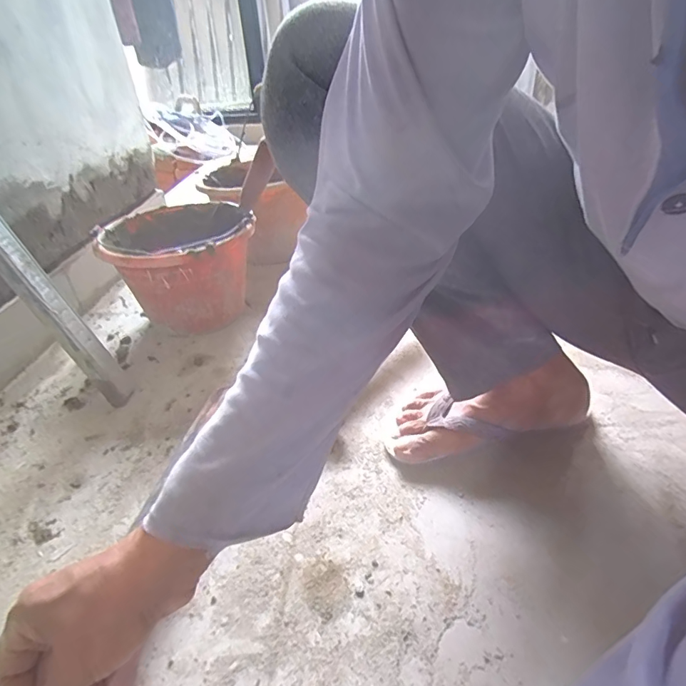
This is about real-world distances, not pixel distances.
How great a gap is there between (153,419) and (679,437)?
63.4 centimetres

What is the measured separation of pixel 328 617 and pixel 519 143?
16.06 inches

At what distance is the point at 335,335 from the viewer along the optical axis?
10.80 inches

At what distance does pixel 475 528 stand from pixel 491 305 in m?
0.217

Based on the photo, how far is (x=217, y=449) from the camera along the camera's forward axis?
0.266 m

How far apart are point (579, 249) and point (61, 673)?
423mm

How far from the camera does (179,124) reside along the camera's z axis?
1.845 metres

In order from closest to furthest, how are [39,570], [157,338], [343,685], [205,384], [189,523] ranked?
[189,523] < [343,685] < [39,570] < [205,384] < [157,338]

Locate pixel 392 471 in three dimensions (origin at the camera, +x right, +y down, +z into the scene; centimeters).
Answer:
(5.5, 14.2, 49.2)

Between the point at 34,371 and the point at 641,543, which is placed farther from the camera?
the point at 34,371

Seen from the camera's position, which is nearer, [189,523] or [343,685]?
[189,523]

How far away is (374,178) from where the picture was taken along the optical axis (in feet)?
0.829

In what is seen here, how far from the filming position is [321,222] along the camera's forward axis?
0.930ft

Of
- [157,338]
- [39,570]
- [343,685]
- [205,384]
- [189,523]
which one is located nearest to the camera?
[189,523]

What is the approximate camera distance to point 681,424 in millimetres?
519

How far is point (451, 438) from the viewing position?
1.581ft

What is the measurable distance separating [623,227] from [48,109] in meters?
0.892

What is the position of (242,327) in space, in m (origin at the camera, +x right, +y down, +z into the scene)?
(-0.173, -0.026, 0.761)

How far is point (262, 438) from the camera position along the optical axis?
0.267m

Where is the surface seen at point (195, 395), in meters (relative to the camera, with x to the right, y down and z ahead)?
(-0.202, 0.072, 0.609)

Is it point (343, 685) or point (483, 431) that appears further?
point (483, 431)

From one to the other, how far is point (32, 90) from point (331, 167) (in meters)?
0.704

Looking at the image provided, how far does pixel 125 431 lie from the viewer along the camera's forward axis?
0.557 metres
